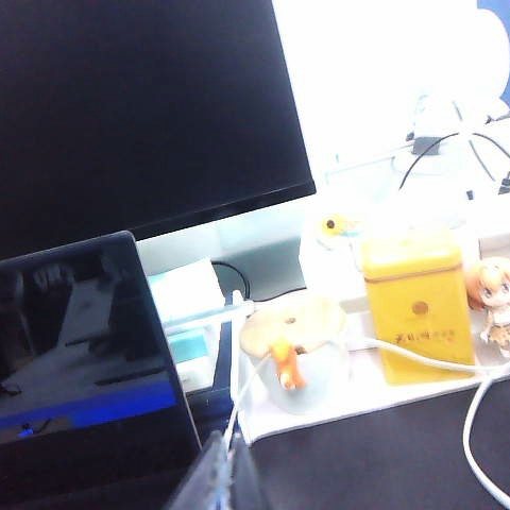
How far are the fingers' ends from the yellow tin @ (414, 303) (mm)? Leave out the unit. 358
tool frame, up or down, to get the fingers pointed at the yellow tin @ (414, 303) down
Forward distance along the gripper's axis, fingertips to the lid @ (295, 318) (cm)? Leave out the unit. 30
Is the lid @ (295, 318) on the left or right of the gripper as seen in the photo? right
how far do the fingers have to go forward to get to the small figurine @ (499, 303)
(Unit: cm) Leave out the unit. 30
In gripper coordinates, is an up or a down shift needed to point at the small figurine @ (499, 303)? down
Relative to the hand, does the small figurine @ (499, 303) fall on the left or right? right
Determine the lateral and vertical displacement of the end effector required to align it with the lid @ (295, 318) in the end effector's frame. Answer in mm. right 21; down 216
